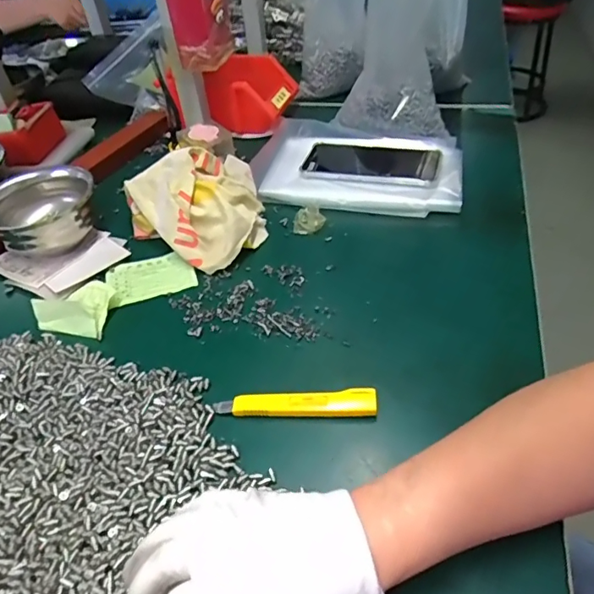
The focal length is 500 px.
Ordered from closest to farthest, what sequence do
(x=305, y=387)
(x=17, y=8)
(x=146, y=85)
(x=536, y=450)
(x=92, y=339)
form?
(x=536, y=450)
(x=305, y=387)
(x=92, y=339)
(x=146, y=85)
(x=17, y=8)

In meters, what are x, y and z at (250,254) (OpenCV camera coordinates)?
(-0.051, -0.047, 0.550)

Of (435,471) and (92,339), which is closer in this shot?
(435,471)

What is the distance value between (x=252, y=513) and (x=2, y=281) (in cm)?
42.5

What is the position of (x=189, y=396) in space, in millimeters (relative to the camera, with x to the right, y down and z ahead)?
(-90, 83, 418)

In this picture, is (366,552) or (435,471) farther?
(435,471)

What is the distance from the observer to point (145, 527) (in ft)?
1.121

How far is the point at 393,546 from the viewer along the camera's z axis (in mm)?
264

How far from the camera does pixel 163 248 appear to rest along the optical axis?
57.4 centimetres

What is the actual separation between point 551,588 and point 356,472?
0.437 ft

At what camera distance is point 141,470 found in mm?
369

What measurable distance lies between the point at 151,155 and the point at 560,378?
0.617 m

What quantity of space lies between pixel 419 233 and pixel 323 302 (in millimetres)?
155

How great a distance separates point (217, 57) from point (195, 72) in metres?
0.043

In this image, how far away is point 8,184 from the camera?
55.8 cm

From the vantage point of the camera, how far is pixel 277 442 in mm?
380

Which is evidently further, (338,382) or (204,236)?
(204,236)

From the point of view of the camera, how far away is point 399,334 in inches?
18.38

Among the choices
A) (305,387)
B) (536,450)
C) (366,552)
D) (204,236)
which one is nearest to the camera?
(366,552)

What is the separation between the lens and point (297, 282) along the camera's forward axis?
51.0 centimetres

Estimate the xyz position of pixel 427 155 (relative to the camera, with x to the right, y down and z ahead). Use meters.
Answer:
(0.168, -0.182, 0.643)

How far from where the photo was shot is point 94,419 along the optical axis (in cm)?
40.5

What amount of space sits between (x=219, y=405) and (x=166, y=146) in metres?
0.475
